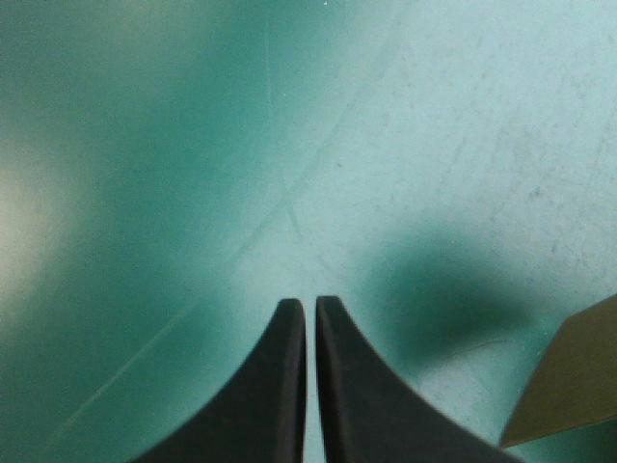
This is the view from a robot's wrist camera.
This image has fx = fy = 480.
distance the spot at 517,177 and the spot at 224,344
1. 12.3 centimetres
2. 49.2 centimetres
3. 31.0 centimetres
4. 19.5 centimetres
4. 19.5 centimetres
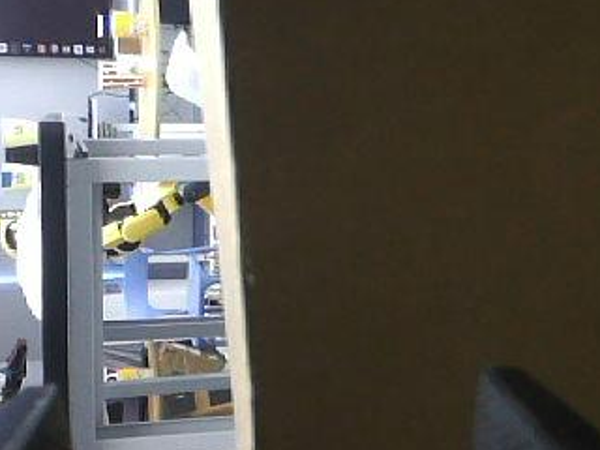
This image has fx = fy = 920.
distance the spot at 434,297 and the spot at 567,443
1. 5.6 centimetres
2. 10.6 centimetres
1. 5.6 centimetres
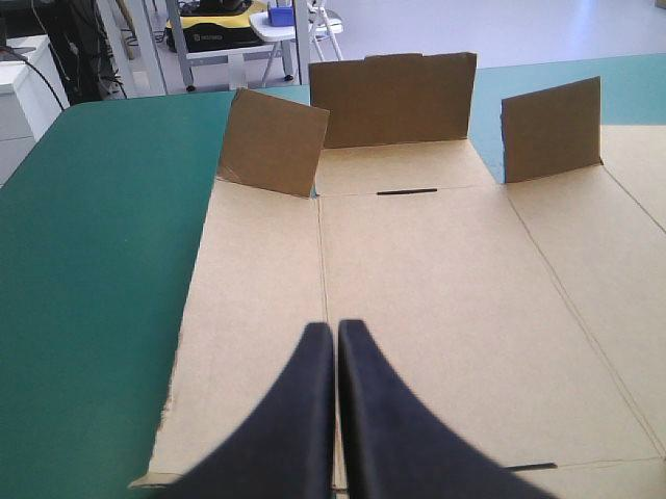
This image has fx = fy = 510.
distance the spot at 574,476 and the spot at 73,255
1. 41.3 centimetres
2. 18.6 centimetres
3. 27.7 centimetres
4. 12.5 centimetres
1. 41.3 centimetres
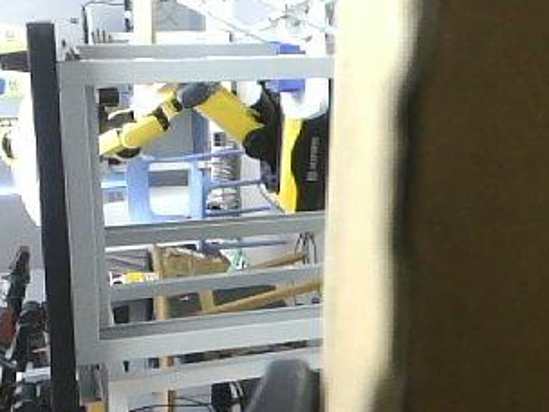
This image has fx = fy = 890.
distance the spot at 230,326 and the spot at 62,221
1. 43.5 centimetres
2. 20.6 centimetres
1. 43.5 centimetres
